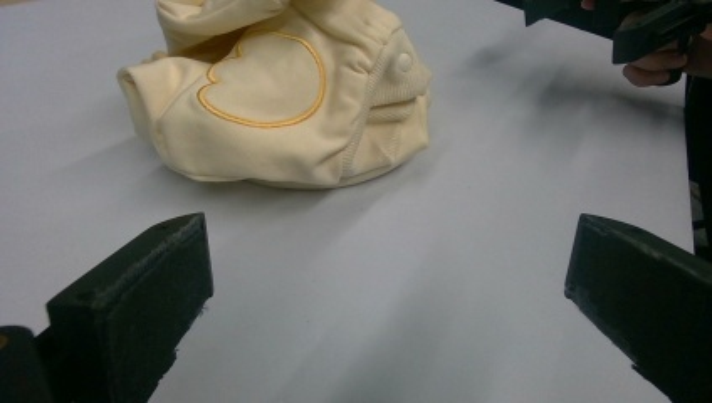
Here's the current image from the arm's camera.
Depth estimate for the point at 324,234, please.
About 0.181 m.
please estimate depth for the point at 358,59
About 0.173 m.
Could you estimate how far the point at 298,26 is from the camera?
About 0.180 m.
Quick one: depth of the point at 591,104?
About 0.327 m.
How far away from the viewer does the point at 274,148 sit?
About 0.158 m.
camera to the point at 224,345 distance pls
About 0.137 m.
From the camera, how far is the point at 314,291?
About 0.159 m.
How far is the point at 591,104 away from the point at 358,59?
About 0.263 m.
